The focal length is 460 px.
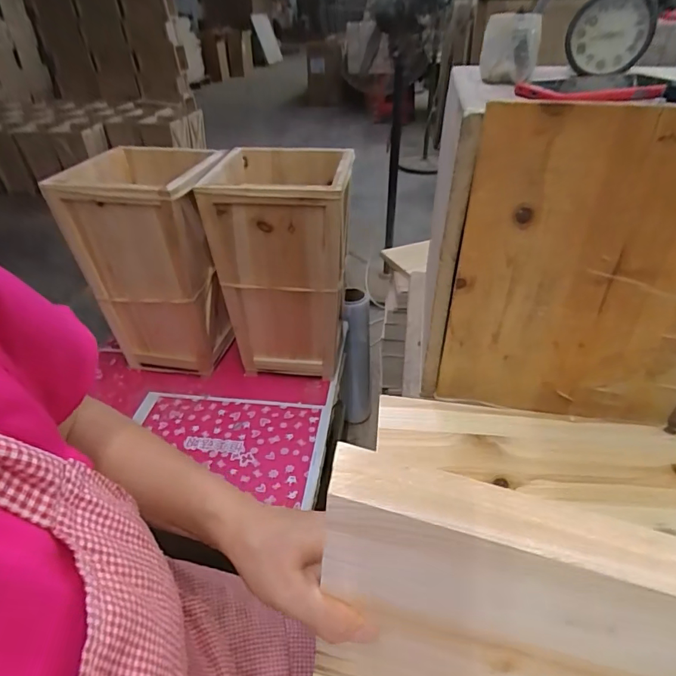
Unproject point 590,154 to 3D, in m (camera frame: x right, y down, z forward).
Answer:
(0.230, -0.167, 0.416)

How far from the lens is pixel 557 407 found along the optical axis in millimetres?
591

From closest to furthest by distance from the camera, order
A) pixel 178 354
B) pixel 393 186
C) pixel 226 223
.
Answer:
pixel 226 223, pixel 178 354, pixel 393 186

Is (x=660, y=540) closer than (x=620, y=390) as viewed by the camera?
Yes

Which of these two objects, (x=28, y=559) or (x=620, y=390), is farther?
(x=620, y=390)

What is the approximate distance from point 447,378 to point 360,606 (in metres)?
0.37

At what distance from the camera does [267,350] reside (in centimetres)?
100.8

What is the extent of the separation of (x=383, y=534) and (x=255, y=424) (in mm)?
731

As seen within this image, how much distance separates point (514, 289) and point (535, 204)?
99 millimetres

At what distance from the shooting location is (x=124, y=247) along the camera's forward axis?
2.805 feet

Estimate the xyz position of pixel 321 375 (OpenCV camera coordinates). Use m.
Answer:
(-0.039, 0.085, 1.043)

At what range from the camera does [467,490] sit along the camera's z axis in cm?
23.0

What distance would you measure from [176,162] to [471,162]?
0.72 meters

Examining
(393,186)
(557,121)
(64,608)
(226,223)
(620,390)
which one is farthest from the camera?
(393,186)

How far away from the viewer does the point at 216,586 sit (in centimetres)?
48.8

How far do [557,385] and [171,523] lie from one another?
468 mm

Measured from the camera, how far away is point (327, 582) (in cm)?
28.5

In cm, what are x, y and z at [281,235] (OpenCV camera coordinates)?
(-10.4, -18.6, 83.3)

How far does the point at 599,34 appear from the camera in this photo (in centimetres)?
55.8

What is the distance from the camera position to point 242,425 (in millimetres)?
947

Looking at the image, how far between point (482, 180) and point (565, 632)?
37.4 centimetres

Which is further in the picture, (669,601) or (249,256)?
(249,256)

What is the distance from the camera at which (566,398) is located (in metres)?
0.58
